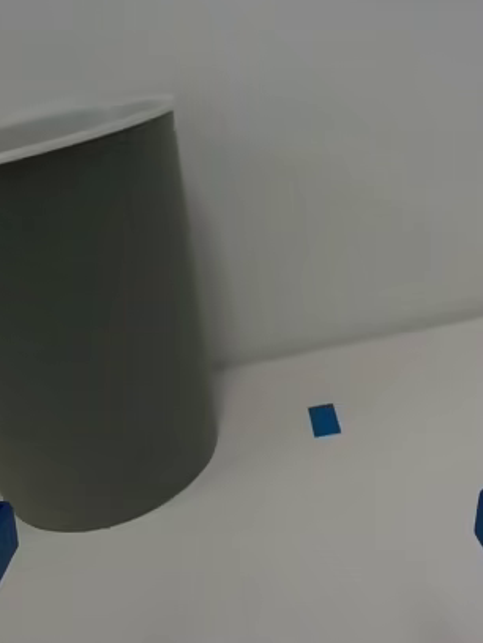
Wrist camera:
<question>If you measured straight from the large gray tapered bin at (x=62, y=333) to the spot at pixel (x=138, y=73) with a ruler, what would you get in centimeters?</question>
<answer>Around 21.1 centimeters.</answer>
<question>If you measured straight from the spot at pixel (x=445, y=442) to the spot at pixel (x=414, y=33) with a ruler, what would you get in centimeters?</question>
<answer>Around 28.3 centimeters.</answer>
<question>If you measured straight from the spot at pixel (x=185, y=356) to the spot at pixel (x=438, y=62) with a ruler, what would you get in centimeters?</question>
<answer>Around 28.0 centimeters.</answer>
